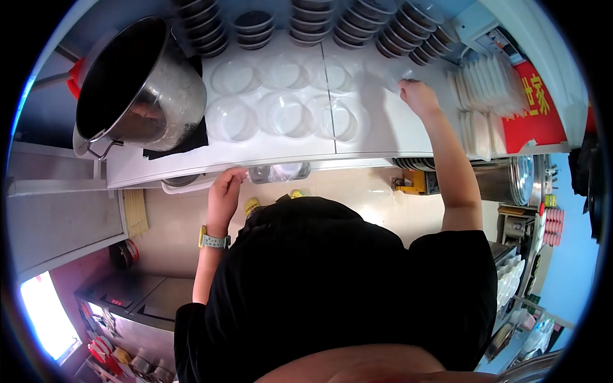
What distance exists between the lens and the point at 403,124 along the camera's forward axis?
46.8 centimetres

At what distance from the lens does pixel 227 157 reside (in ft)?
1.405

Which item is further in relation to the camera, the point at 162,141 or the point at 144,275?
the point at 144,275

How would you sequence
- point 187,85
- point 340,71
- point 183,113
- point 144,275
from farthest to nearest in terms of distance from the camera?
1. point 144,275
2. point 340,71
3. point 183,113
4. point 187,85

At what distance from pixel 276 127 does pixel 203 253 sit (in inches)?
12.65

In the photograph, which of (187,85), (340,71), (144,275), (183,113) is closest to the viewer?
(187,85)

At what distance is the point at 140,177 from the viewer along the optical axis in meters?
0.410

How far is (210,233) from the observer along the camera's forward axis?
0.358 meters

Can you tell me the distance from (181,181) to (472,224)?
0.935 metres

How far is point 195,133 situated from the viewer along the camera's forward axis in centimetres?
39.6

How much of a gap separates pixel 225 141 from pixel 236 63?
215mm

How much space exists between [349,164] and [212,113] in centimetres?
69.1

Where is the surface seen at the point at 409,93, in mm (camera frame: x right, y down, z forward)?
(242, -231, 363)

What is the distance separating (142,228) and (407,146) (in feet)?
5.643

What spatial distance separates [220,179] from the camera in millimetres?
369

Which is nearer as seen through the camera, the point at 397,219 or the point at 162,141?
the point at 162,141

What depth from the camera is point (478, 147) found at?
423 mm

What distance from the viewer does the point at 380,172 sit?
1487 millimetres

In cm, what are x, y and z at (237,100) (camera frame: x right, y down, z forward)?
(-16.1, -22.1, 41.3)

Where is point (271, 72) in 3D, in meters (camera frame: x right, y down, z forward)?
(-0.084, -0.300, 0.416)

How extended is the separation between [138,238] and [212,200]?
143.9 centimetres

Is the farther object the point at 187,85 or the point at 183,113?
the point at 183,113

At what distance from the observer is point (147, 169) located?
40.4 cm
